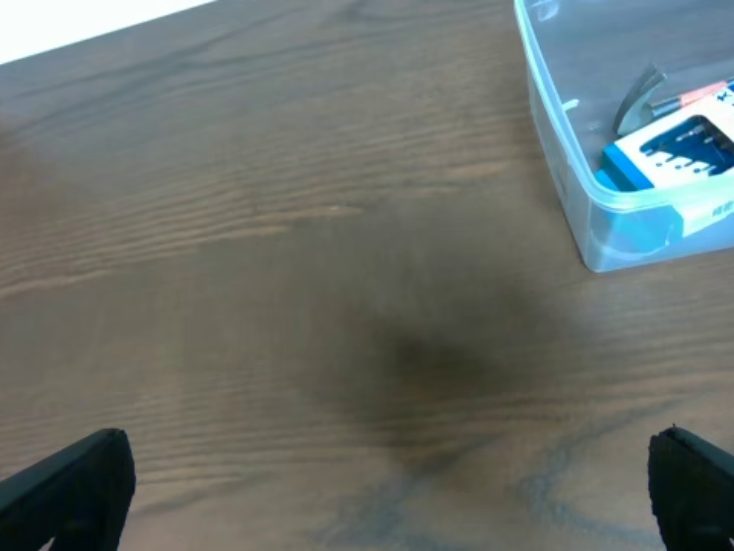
In gripper-forward terms, how far away is the container at pixel (595, 40) from the tips (centimetres)? A rough figure will do.
39 cm.
Point the gripper at the container at pixel (595, 40): going by the camera picture, up or down?
That's a move up.
State whether the container at pixel (595, 40) appears left or right of the gripper.
The answer is right.
